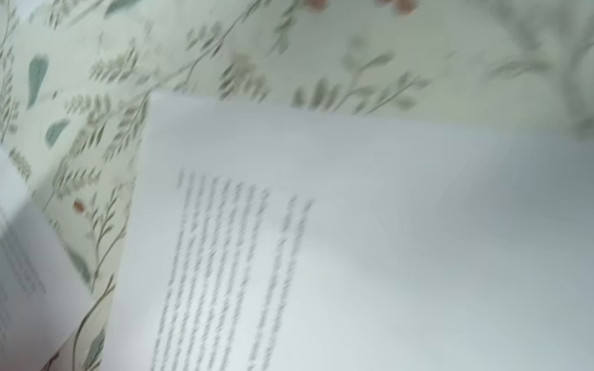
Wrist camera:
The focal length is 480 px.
Query: Say whether the point at 6,158 sits closer to the lens than the files near 485,365 does. (Y/N)
Result: N
Query: Find the distance between the point at 58,345 and the files near 485,365. Give it in inches. Just the number.
Result: 8.4
Query: Is the point at 88,134 out past 5 in from the camera? (Y/N)
Result: Y
Query: Which one is closer up, the point at 113,107 or the point at 229,311?
Result: point at 229,311
